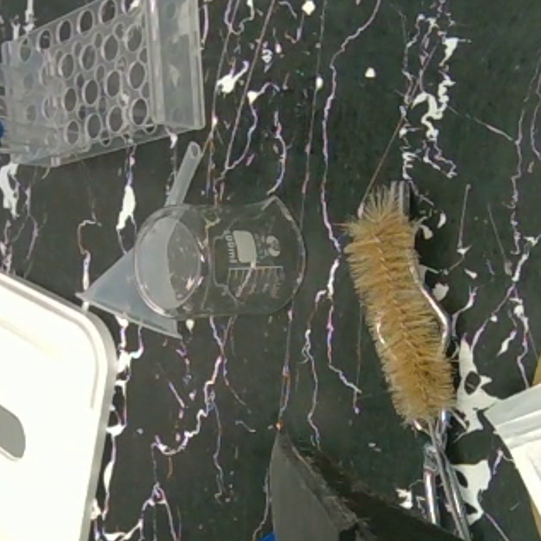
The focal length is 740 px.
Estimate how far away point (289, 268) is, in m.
0.360
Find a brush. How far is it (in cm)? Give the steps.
Pixel: (408, 318)
Opposite edges: (386, 377), (449, 357)
Span in the image = sqrt((449 - 386)^2 + (377 - 357)^2) = 66 px
Physical span ≈ 2.7 cm
Distance = focal length * physical span / span in the image = 740 * 2.7 / 66 = 30.3 cm
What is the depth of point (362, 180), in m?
0.341
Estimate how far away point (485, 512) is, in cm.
31.7
